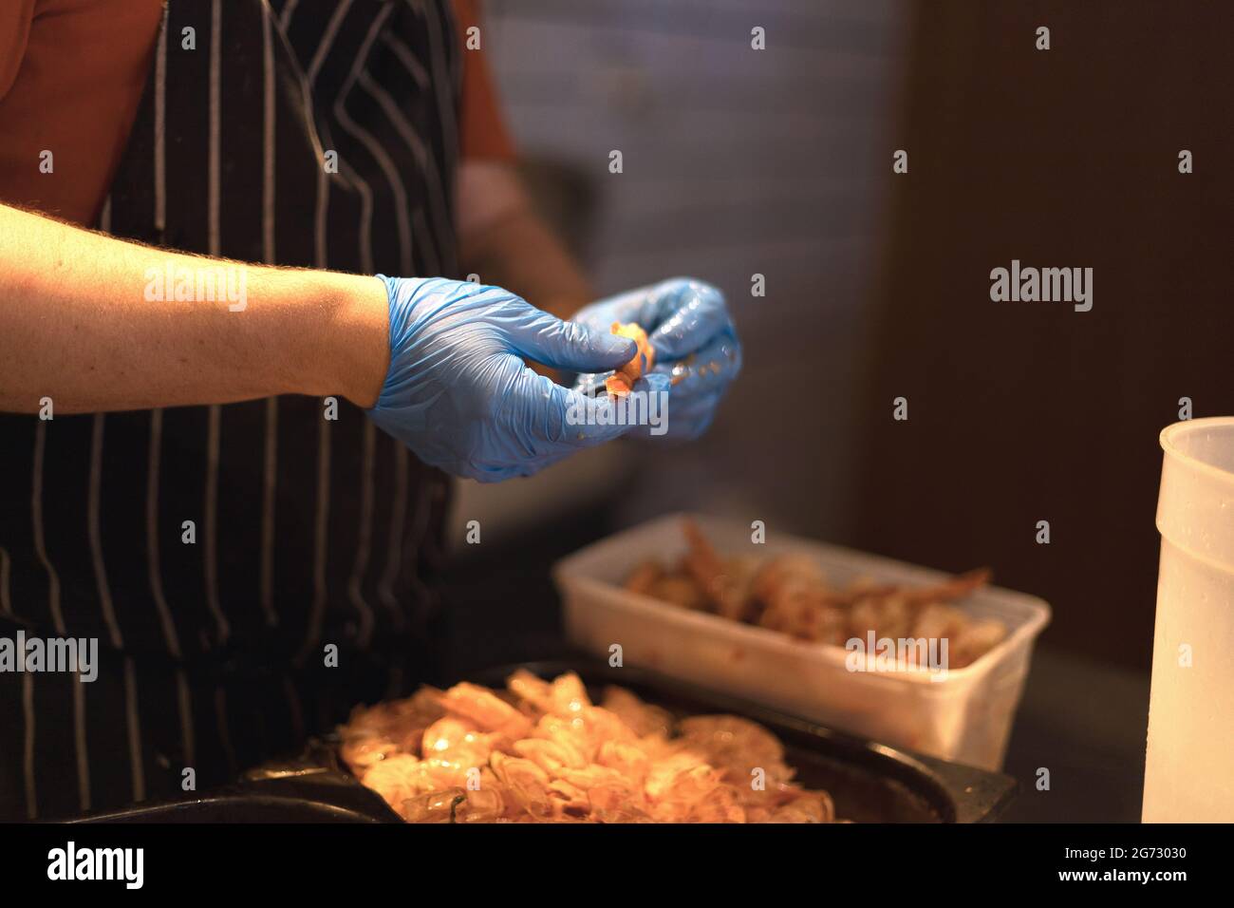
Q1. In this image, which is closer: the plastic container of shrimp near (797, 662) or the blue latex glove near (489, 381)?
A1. Weighing the plastic container of shrimp near (797, 662) against the blue latex glove near (489, 381) for camera distance, the nearer is the blue latex glove.

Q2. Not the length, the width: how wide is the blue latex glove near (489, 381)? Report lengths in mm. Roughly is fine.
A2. The physical width of the blue latex glove near (489, 381) comes out to 91 millimetres.

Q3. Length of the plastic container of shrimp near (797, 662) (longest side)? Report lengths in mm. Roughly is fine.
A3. Tip to tip, the plastic container of shrimp near (797, 662) measures about 276 millimetres.

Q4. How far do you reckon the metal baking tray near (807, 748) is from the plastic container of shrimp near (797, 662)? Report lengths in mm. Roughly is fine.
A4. The plastic container of shrimp near (797, 662) lies at a distance from the metal baking tray near (807, 748) of about 59 millimetres.

